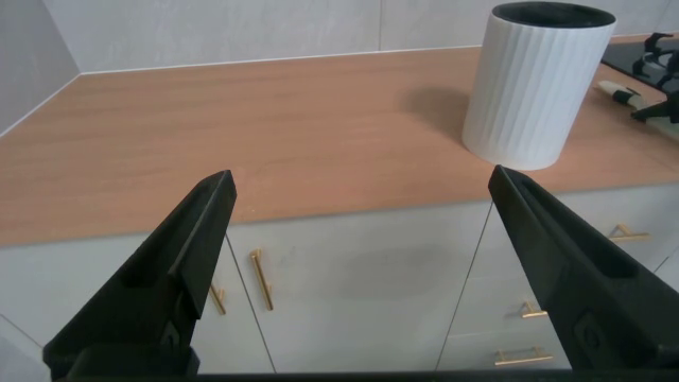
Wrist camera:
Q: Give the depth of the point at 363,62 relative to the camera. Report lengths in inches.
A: 33.1 in
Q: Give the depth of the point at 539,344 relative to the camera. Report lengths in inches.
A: 36.5 in
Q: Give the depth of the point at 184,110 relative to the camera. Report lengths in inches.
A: 26.6 in
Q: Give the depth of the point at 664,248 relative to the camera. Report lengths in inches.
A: 25.1 in
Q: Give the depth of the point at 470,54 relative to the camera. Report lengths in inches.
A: 33.6 in
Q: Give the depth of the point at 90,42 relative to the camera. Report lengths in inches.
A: 31.9 in
